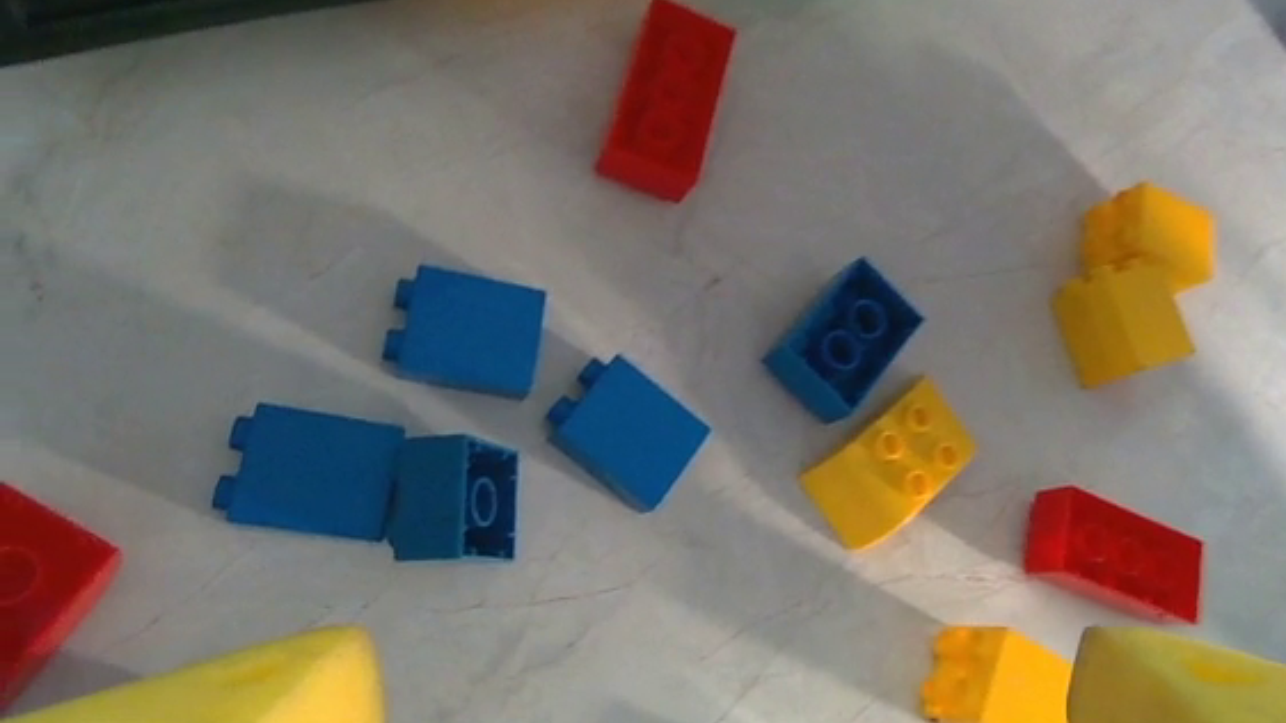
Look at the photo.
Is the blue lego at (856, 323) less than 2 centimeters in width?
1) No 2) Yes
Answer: 1
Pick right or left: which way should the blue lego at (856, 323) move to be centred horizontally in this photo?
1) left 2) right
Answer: 1
